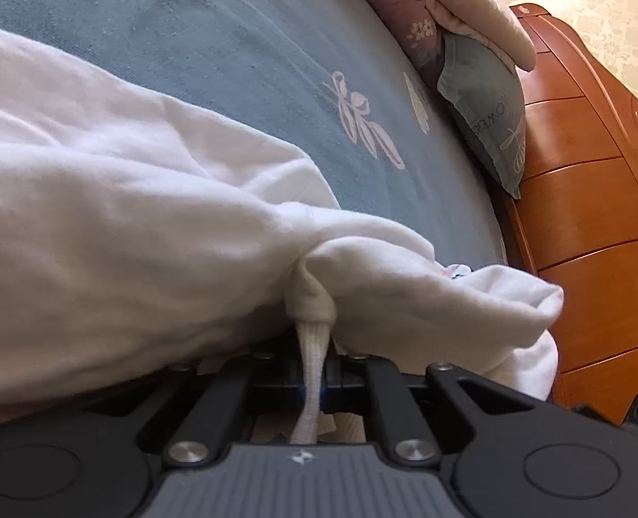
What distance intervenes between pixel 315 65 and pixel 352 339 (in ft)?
0.75

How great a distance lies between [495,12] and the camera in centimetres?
65.6

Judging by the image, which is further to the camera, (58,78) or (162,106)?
(162,106)

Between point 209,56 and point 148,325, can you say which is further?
point 209,56

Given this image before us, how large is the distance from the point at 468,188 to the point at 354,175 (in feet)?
1.64

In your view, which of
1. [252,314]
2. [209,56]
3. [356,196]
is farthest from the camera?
[356,196]

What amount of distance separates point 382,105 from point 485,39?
0.57m

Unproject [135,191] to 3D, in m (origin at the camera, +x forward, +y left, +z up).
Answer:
(0.076, 0.040, 0.015)

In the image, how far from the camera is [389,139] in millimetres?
348

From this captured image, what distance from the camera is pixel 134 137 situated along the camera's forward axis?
11.3cm

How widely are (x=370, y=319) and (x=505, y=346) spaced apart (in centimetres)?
5.5

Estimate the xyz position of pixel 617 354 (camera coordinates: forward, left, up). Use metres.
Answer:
(0.648, -0.665, -0.217)

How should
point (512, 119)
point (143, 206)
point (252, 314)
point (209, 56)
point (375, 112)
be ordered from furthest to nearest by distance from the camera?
point (512, 119)
point (375, 112)
point (209, 56)
point (252, 314)
point (143, 206)

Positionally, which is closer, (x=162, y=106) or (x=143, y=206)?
(x=143, y=206)

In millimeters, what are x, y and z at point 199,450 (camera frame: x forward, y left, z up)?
(62, 21, -35)

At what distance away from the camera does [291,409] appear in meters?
0.09

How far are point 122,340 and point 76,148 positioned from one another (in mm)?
60

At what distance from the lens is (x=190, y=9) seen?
0.535 ft

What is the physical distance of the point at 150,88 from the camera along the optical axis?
12.9cm

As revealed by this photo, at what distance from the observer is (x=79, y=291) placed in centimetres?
7.0

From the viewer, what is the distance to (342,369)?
0.330ft

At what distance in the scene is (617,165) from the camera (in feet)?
2.65

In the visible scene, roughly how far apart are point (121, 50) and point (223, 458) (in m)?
0.14
